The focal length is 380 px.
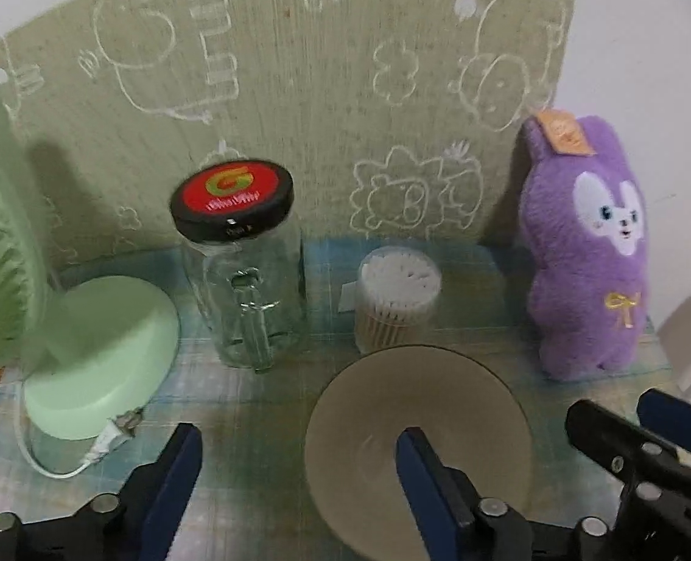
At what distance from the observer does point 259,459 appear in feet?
0.74

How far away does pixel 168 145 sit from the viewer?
27.8 cm

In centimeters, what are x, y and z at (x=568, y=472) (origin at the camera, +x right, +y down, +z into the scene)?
(17.4, 13.4, 21.8)

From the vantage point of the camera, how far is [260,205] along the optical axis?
187 millimetres

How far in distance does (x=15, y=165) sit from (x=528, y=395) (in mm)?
345

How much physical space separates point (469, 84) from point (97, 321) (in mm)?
370

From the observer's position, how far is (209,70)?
238 millimetres

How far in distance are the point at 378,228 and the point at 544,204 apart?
0.529 feet

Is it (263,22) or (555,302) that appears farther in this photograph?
(555,302)

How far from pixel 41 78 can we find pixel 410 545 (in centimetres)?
41.6

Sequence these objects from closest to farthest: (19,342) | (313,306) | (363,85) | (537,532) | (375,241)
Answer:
(537,532) < (19,342) < (363,85) < (313,306) < (375,241)

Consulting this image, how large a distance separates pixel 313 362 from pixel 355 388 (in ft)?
0.29

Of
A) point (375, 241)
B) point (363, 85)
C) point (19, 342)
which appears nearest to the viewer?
point (19, 342)

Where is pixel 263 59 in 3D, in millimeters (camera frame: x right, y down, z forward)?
(-54, -166, 239)

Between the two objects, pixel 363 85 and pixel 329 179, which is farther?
pixel 329 179

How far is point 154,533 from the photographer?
0.06 meters

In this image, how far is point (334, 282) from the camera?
335 millimetres

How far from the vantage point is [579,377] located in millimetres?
271

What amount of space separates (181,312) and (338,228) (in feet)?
0.55

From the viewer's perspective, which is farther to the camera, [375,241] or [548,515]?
[375,241]

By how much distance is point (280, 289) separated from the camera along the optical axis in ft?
0.70

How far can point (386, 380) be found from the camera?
206mm

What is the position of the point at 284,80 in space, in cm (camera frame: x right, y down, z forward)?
(-4.1, -15.3, 25.3)
